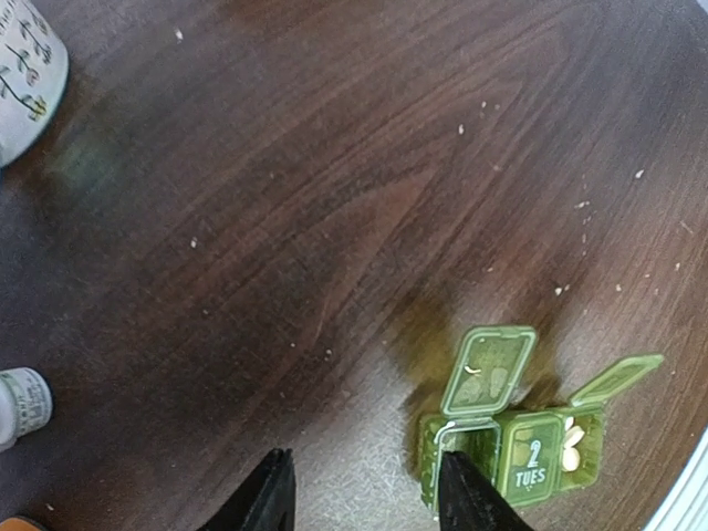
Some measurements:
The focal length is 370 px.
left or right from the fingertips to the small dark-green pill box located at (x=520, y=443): Right.
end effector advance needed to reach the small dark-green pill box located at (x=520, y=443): 2.8 centimeters.
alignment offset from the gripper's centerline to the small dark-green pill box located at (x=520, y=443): Right by 6.1 centimeters; down by 2.7 centimeters.
